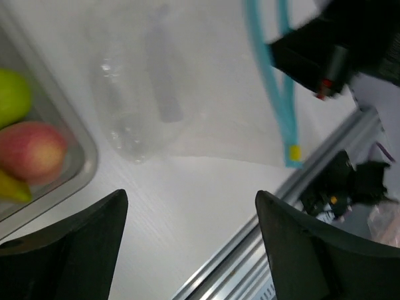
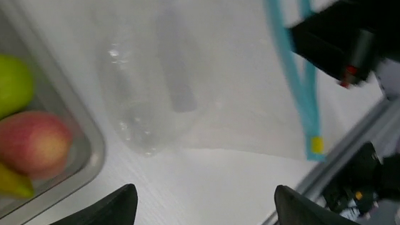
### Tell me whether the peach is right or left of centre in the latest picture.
Left

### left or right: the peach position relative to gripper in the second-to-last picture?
Left

